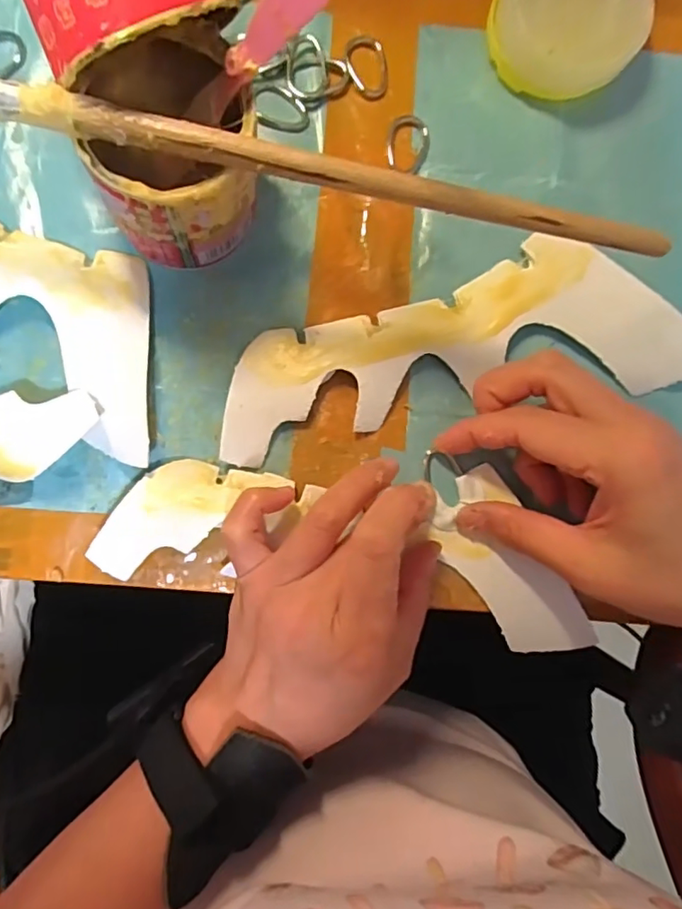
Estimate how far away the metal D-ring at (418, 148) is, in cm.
26.4
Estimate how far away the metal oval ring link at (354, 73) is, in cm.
26.2
